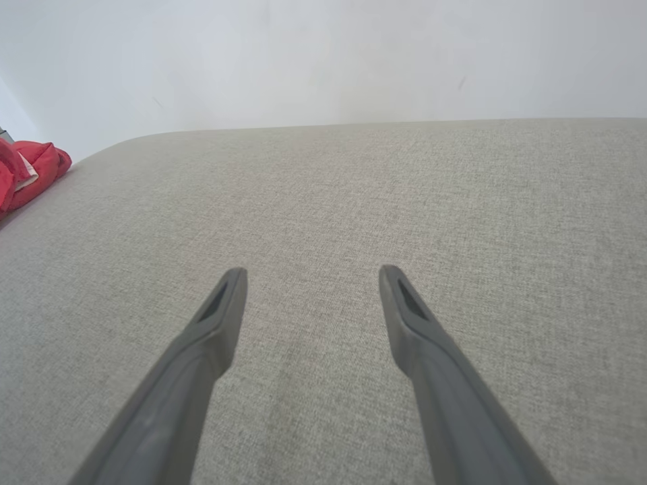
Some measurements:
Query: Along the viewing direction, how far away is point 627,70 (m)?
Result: Maybe 0.367 metres.
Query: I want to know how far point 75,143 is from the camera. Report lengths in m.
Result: I'd estimate 0.914 metres.
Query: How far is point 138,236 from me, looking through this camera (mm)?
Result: Around 254 millimetres.
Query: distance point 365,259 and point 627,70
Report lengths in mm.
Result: About 423 millimetres.
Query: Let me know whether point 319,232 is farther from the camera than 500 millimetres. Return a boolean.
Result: False
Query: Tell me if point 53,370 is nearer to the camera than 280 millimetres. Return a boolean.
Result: True
